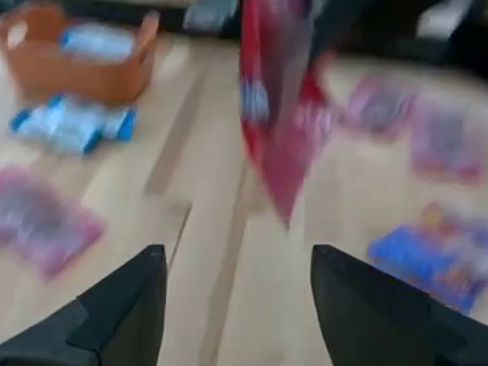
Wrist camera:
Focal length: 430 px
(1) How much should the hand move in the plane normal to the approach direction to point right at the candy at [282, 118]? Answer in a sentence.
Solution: The alignment correction needed for the candy at [282, 118] in gripper coordinates is 1.0 centimetres to the right and 3.5 centimetres up.
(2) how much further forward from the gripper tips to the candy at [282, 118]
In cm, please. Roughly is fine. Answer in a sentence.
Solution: Along the gripper's pointing direction, the candy at [282, 118] lies ahead of the fingertips by 1 centimetre.
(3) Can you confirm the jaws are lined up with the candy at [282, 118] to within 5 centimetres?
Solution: Yes
